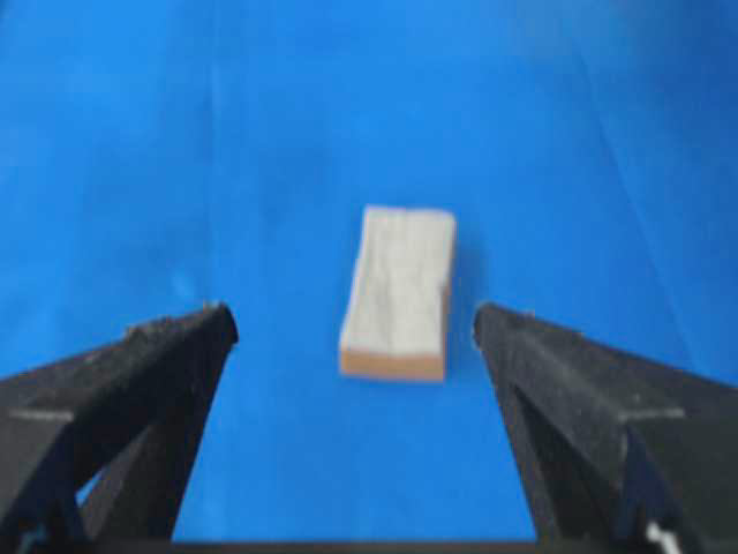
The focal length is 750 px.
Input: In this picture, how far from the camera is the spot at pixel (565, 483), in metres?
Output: 0.120
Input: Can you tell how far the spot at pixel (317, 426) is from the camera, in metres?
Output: 0.398
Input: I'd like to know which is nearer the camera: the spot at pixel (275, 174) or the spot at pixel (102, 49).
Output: spot at pixel (275, 174)
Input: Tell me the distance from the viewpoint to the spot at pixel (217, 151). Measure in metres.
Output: 0.522
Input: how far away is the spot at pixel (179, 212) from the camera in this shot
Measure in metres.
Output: 0.491
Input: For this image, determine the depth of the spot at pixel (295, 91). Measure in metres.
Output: 0.555
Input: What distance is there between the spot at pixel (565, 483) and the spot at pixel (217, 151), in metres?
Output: 0.442
